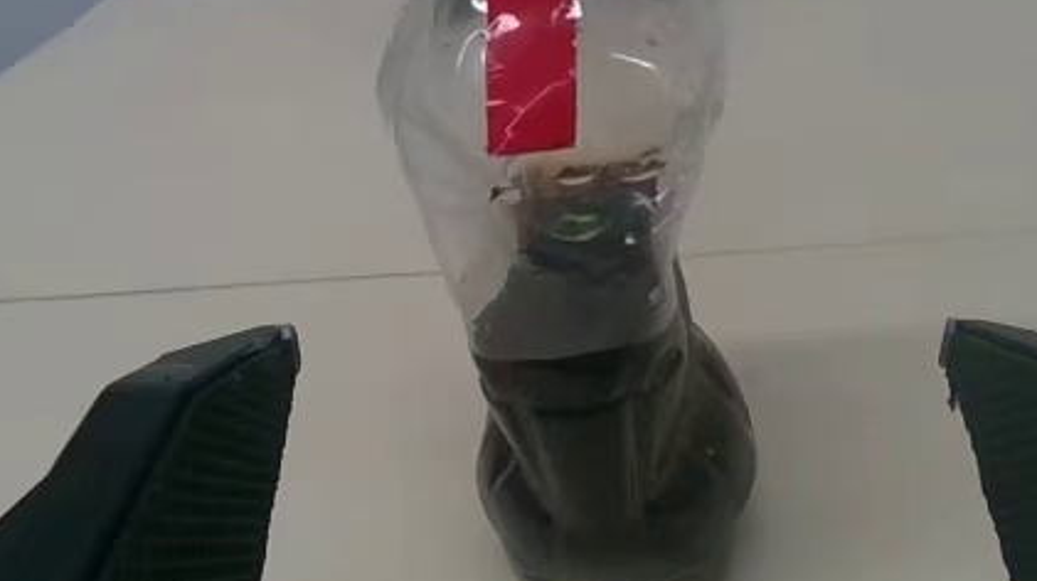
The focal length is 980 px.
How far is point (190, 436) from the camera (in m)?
0.073
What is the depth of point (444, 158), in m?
0.132
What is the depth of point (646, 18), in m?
0.130
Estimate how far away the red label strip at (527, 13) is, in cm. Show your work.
Real size ≈ 1.1 cm
Edge pixels: (488, 14), (577, 12)
Apparent size = √((577 − 488)² + (14 − 12)²) = 89 px
Depth = focal length × real size / apparent size = 980 × 1.1 / 89 = 12.1 cm
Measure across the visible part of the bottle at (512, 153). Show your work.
Real size ≈ 4.4 cm
Edge pixels: (403, 162), (705, 138)
Apparent size = √((705 − 403)² + (162 − 138)²) = 303 px
